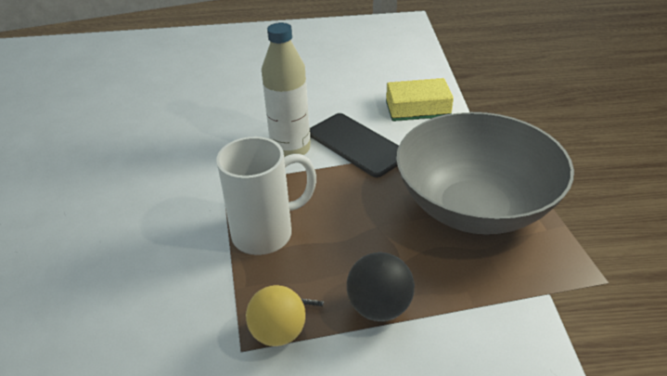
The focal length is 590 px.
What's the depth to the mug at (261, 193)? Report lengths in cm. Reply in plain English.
60.8 centimetres.
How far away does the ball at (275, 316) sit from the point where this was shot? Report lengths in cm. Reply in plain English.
Looks like 53.8 centimetres.
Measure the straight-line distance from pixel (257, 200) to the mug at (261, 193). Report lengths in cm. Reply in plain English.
Close to 1.0 centimetres.
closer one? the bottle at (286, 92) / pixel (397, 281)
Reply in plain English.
Closer: pixel (397, 281)
